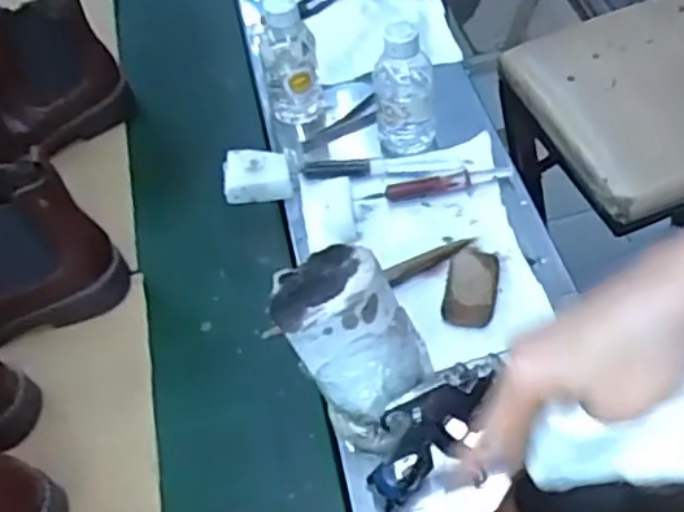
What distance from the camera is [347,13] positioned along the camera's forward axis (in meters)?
0.911

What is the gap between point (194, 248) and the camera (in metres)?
0.735

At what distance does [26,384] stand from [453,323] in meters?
0.369

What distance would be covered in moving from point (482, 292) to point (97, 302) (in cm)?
35.9

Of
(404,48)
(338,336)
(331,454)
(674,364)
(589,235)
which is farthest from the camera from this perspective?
(589,235)

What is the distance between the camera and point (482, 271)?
62.1 centimetres

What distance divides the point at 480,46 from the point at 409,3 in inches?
60.17

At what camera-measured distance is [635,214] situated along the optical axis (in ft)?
2.518

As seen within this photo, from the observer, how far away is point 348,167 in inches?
28.84

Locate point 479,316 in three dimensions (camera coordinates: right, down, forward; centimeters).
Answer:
(11.7, 5.2, 61.3)

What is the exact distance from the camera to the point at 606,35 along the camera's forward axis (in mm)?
895

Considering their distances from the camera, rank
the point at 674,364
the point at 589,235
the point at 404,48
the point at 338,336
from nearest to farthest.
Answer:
the point at 674,364
the point at 338,336
the point at 404,48
the point at 589,235

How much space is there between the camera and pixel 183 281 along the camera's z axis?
0.727 m

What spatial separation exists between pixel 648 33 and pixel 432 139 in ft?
1.183

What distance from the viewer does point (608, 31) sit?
897 mm

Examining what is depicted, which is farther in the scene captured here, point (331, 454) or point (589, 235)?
point (589, 235)

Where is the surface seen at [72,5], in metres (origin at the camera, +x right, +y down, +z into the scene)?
(-0.278, -0.260, 0.782)

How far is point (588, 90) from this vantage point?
0.855 m

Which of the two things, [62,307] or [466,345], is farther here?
[62,307]

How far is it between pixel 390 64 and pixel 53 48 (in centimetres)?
36.9

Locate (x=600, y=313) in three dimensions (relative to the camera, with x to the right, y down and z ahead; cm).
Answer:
(11.9, 2.6, 33.0)

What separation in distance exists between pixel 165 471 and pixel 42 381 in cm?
14.8

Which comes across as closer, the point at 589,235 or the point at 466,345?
the point at 466,345
